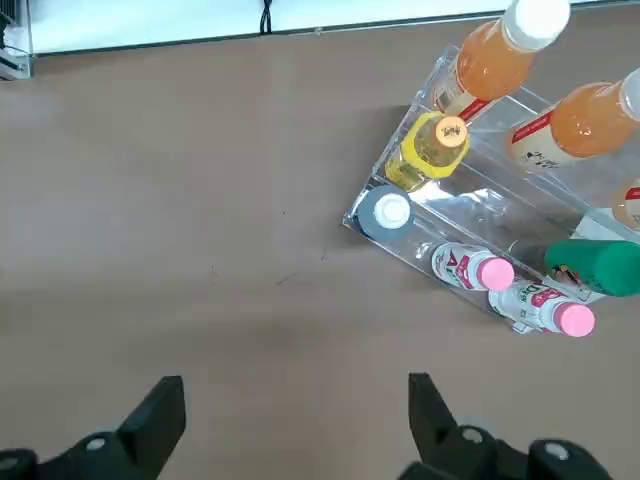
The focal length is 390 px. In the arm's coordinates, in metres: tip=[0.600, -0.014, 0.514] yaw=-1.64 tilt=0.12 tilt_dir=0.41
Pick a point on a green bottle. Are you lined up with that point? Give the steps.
Green bottle: pixel (605, 265)
Where the gripper would land: (334, 270)
Offset right in the picture ≈ 0.312 m
Offset up in the picture ≈ 0.022 m
Picture right, in the arm's axes = (cos(yaw), sin(yaw)) = (cos(-1.64), sin(-1.64)) = (-0.069, -0.998)
Picture up, in the arm's axes = (-sin(yaw), cos(yaw)) = (0.998, -0.069)
Move = offset right * picture right + offset up * picture up = 0.312 * (-0.069, -0.998) + 0.022 * (0.998, -0.069) = (0.000, -0.313) m
New position = tip + move = (0.600, -0.014) + (0.000, -0.313) = (0.600, -0.327) m
Distance to move = sqrt(0.000^2 + (-0.313)^2) = 0.313 m
Lined up (within 0.02 m)? 0.313 >= 0.02, so no
